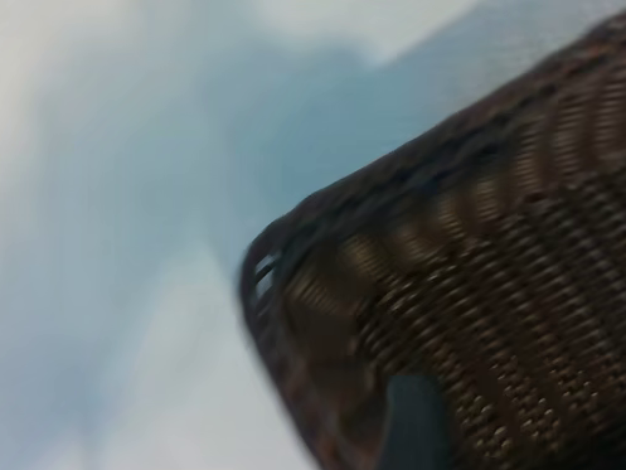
[request] depth of pixel <68, 250>
(Unit: cm) Digits only.
[reply] 28.1
[request] Depth estimate for pixel <179, 274>, please. (Unit: cm) Digits only.
[reply] 27.8
[request] If you measured straight from pixel <530, 269> to pixel <68, 250> with a ruler, what would you get? (Unit: cm) Digits only.
[reply] 19.5
[request] What's the depth of pixel <585, 24> in this frame? (Unit: cm) Digits only.
[reply] 28.0
[request] distance from camera to pixel <273, 34>? (Unit: cm) Digits only.
[reply] 28.2
[request] Give me the range from the camera to pixel <530, 269>. (Unit: cm) Digits only.
[reply] 27.4
